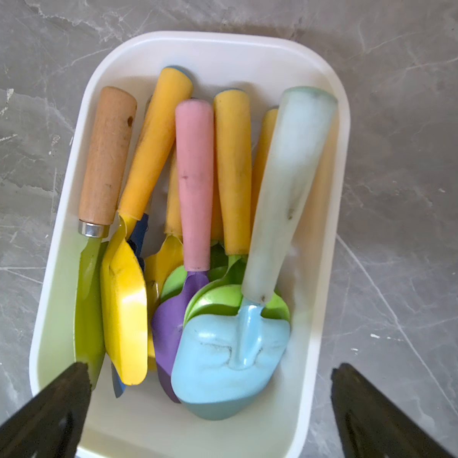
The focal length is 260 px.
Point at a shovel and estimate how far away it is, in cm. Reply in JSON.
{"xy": [195, 115], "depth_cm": 16.4}
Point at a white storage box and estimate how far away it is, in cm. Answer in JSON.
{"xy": [139, 425], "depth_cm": 17.9}
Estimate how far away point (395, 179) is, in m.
0.201
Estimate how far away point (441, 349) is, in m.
0.187
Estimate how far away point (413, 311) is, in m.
0.191
